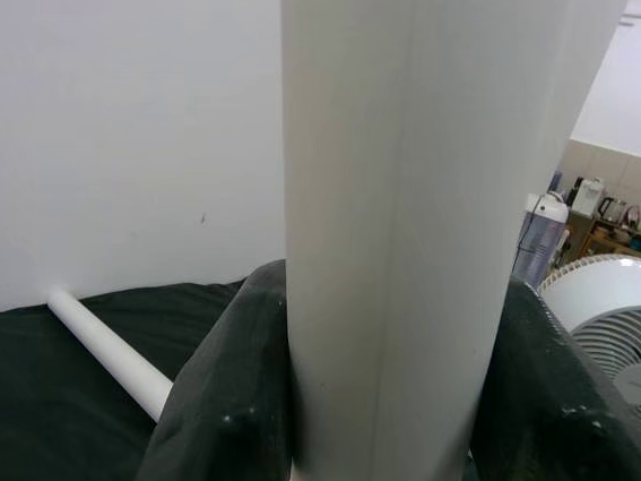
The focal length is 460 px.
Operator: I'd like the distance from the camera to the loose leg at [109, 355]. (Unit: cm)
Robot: 46.6
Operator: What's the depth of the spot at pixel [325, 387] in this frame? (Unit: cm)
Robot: 6.3
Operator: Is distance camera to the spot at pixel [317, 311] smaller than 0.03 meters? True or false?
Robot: False.
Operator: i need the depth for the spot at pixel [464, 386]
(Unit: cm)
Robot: 6.2
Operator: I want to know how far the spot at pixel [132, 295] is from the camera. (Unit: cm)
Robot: 63.3
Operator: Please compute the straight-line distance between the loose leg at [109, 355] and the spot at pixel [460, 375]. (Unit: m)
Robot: 0.479
